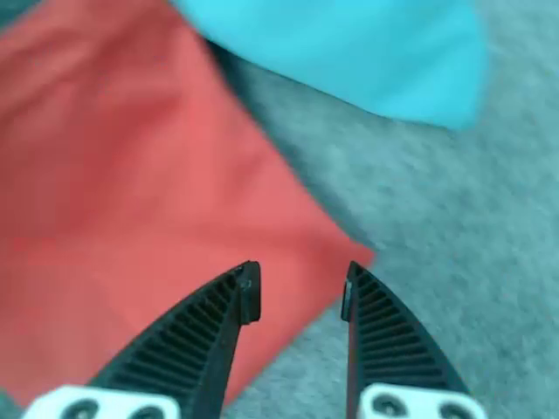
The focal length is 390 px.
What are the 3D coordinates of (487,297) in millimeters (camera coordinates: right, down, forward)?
(103, 45, 203)

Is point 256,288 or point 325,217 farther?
point 325,217

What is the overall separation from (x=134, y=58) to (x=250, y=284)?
120mm

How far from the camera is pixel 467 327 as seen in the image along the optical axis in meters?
0.203

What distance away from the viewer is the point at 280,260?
0.188 m

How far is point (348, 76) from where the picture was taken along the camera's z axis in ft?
0.545

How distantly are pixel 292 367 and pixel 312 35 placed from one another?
150 millimetres

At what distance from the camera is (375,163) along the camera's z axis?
0.192m

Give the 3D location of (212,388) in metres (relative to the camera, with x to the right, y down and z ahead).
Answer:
(-0.017, 0.041, 0.090)

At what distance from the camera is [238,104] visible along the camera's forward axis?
0.182 metres

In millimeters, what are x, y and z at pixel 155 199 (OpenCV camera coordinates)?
(-60, -5, 179)

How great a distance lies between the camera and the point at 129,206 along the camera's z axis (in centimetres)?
17.8

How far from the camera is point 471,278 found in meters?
0.201

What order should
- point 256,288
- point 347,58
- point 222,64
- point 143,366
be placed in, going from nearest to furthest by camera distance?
1. point 143,366
2. point 256,288
3. point 347,58
4. point 222,64

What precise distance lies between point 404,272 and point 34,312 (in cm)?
17.3

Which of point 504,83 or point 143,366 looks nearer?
point 143,366

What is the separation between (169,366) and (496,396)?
0.637 ft

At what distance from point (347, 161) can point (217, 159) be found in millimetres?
62

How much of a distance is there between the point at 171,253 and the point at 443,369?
131 millimetres

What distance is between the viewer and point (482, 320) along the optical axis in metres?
0.204

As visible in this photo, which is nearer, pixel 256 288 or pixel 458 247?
pixel 256 288

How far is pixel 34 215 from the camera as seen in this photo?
0.173 meters

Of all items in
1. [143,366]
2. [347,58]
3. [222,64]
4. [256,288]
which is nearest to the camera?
[143,366]
